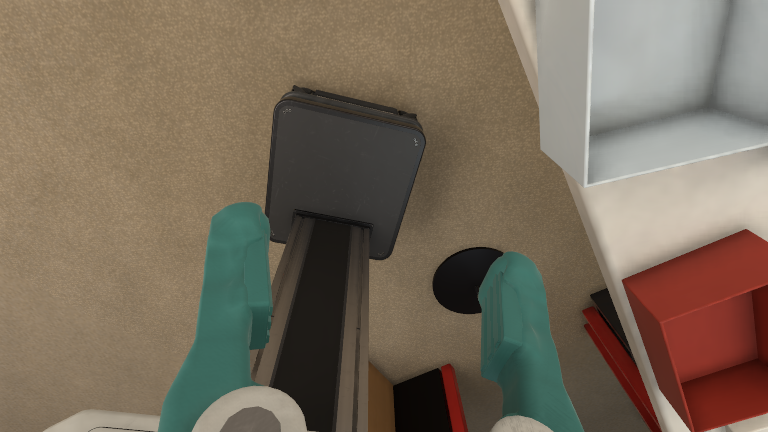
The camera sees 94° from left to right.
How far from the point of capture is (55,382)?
70.83 inches

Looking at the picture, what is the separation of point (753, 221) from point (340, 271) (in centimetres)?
74.2

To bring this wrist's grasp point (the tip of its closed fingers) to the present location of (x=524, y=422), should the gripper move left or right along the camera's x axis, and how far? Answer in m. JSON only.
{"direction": "right", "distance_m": 0.028}

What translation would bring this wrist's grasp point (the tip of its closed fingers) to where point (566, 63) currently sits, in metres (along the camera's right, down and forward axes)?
(0.171, -0.154, 0.212)

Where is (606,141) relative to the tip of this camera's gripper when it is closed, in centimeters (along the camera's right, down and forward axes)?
(26.1, -10.0, 29.8)

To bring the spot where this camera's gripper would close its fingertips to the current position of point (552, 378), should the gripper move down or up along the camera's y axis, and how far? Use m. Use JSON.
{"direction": "down", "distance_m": 0.025}

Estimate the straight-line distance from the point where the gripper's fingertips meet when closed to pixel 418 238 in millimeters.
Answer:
1301

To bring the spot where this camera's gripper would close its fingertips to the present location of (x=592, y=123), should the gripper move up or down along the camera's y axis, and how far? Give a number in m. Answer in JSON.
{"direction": "up", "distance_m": 0.124}

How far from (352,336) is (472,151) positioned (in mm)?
784

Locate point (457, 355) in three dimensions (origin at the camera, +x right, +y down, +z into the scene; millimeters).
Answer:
(363, 690, 1779)

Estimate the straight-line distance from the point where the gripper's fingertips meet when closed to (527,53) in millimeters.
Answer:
382

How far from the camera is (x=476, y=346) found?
1.749 m

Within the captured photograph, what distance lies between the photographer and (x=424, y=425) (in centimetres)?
161.8

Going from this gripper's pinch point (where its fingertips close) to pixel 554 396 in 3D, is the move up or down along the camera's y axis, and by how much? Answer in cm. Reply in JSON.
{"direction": "down", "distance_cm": 2.7}

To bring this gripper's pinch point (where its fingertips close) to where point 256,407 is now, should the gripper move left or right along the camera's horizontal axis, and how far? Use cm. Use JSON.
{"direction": "left", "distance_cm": 2.0}

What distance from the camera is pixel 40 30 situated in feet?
3.327

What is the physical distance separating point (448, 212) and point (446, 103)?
1.332 ft

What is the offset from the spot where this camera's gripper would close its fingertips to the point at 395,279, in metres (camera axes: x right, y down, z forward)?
(0.049, 0.255, 1.396)

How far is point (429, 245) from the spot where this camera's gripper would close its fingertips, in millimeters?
1327

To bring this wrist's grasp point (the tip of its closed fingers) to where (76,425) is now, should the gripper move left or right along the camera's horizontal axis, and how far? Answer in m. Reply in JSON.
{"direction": "left", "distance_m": 0.228}
